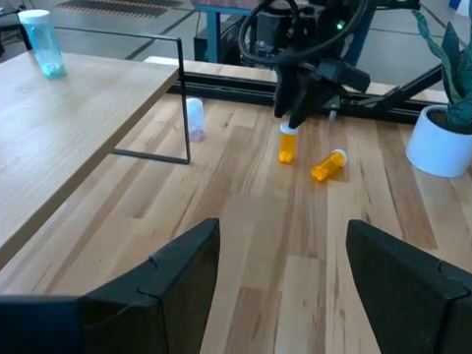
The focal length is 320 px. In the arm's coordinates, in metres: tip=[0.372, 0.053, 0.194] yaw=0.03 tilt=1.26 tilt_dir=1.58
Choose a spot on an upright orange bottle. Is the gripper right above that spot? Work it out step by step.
Upright orange bottle: pixel (287, 145)
Going straight down, the gripper lands: below the image
Gap right in the image ≈ 0.038 m
Gap up in the image ≈ 0.334 m
Image right, in the arm's axes = (cos(yaw), sin(yaw)) = (cos(0.03), sin(0.03)) = (1.000, 0.030)
Image up, in the arm's axes = (-sin(yaw), cos(yaw)) = (-0.030, 1.000)
Move = gap right × image right + gap up × image up = 0.038 × (1.000, 0.030) + 0.334 × (-0.030, 1.000) = (0.028, 0.335) m
New position = tip + move = (0.372, 0.053) + (0.028, 0.335) = (0.400, 0.388) m
Distance to move = √(0.028² + 0.335²) = 0.336 m
Lined up (within 0.02 m)? 0.336 ≥ 0.02, so no
